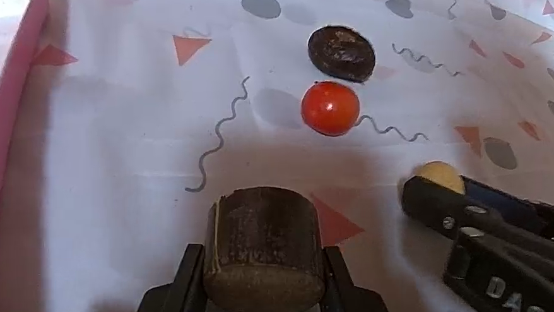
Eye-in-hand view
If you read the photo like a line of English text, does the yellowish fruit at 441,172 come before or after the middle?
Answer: after
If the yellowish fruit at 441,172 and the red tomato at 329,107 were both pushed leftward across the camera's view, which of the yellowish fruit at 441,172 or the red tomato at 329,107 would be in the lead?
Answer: the red tomato
